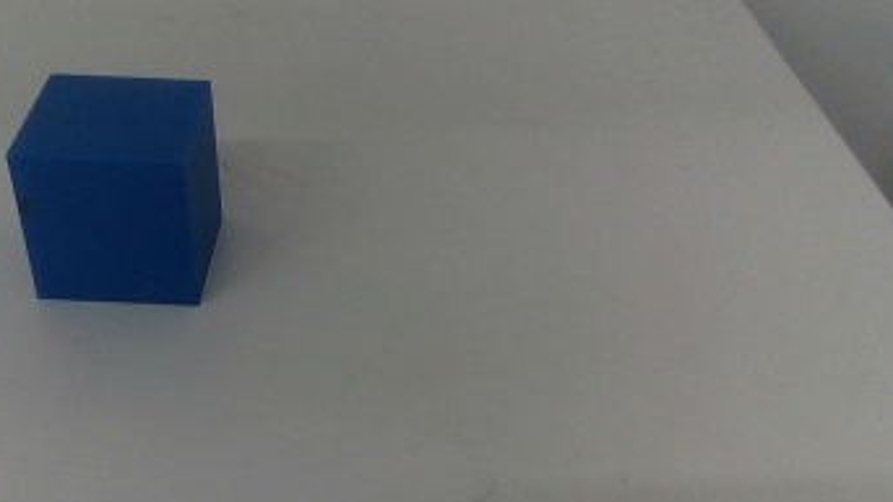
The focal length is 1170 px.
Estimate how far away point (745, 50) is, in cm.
50.6
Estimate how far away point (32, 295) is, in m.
0.373
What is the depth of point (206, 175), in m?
0.369
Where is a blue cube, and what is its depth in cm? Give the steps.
Location: (113, 159)
Opposite edges: (114, 79), (114, 300)
Span in pixels = 300 - 79 = 221 px
Physical span ~ 6.9 cm
Distance from the camera = focal length * physical span / span in pixels = 1170 * 6.9 / 221 = 36.5 cm
